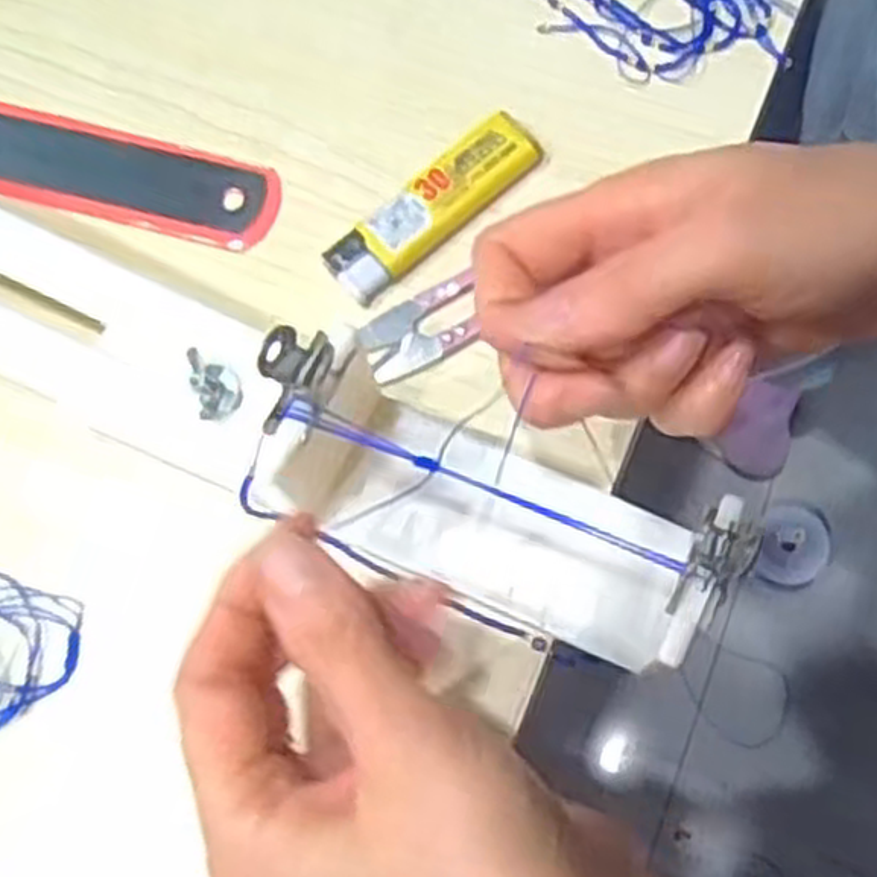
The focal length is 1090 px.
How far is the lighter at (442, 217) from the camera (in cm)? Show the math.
Edges: (340, 287), (528, 130)
Real size ≈ 8.3 cm
Size in pixels = √((528 - 340)² + (287 - 130)²) = 245 px
Depth = focal length · real size / size in pixels = 1090 · 8.3 / 245 = 36.9 cm
